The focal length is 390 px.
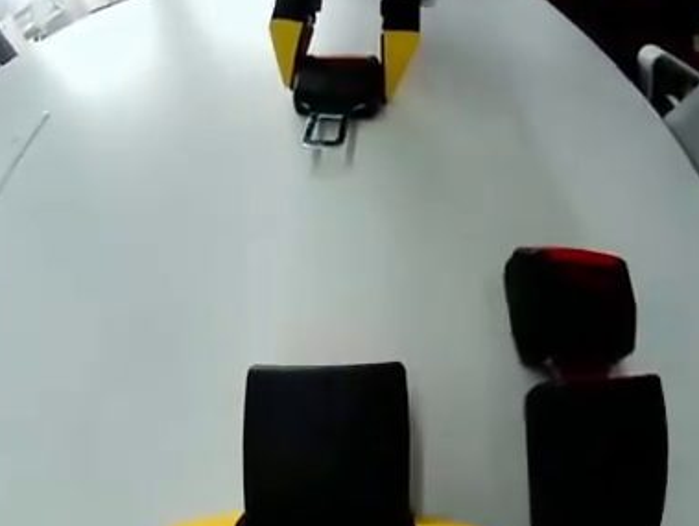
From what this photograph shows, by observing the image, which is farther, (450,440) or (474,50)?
(474,50)

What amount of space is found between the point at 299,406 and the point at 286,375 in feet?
0.036

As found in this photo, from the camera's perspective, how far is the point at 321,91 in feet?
0.698

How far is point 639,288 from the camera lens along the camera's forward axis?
159 millimetres

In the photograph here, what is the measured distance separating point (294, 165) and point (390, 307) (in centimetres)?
9.4

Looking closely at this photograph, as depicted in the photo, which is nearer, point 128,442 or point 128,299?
point 128,442

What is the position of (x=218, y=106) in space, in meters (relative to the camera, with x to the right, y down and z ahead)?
(-0.084, -0.108, 0.238)

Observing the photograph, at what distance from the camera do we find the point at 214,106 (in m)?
0.238

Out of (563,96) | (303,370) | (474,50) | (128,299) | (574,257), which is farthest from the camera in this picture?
(474,50)

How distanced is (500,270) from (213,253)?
129mm

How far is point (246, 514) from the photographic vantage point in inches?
3.45

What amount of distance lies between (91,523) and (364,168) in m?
0.208

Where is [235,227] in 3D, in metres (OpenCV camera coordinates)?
(-0.054, -0.018, 0.180)

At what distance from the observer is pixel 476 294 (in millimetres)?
158

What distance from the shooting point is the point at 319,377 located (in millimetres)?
107

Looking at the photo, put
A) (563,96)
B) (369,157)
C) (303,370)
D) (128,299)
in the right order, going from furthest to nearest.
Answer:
1. (563,96)
2. (369,157)
3. (128,299)
4. (303,370)

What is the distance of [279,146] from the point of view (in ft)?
0.687

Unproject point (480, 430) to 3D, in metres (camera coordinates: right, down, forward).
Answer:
(0.049, 0.059, 0.128)

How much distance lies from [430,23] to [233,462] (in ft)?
1.190

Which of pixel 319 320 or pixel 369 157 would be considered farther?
pixel 369 157

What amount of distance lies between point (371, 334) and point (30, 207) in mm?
248

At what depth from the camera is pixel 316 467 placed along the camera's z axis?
93mm

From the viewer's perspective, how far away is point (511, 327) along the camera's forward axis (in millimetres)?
147
